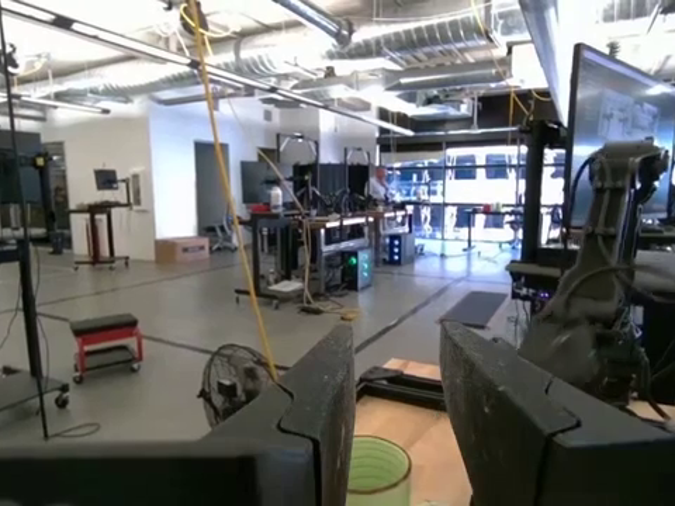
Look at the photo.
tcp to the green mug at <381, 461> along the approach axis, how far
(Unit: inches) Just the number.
9.7
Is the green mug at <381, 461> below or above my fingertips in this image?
below
